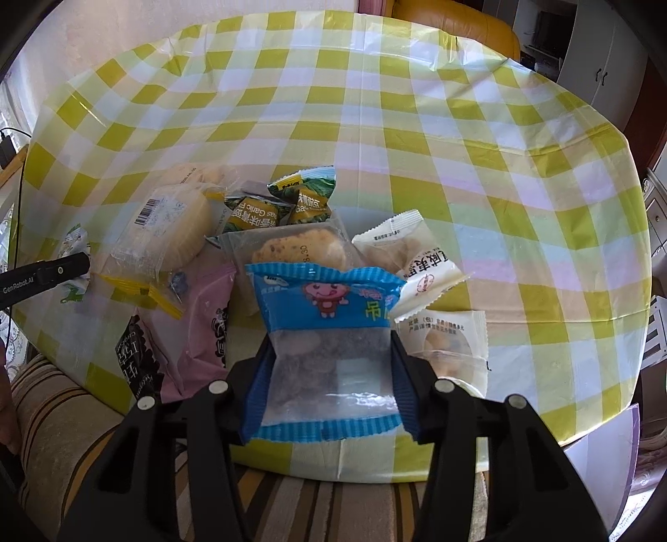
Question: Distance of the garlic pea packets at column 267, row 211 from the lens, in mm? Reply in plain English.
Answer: The range from the camera to the garlic pea packets at column 267, row 211 is 179 millimetres.

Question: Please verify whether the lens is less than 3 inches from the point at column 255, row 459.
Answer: no

